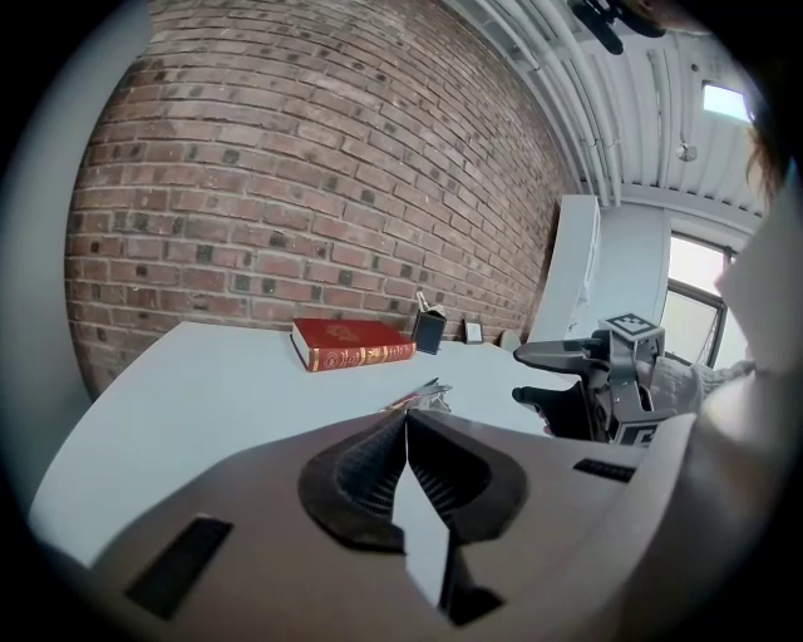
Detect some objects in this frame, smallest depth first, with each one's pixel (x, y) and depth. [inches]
1. red hardcover book: [323, 345], 13.0 in
2. black pen holder: [429, 327], 21.6 in
3. small black picture frame: [473, 331], 32.7 in

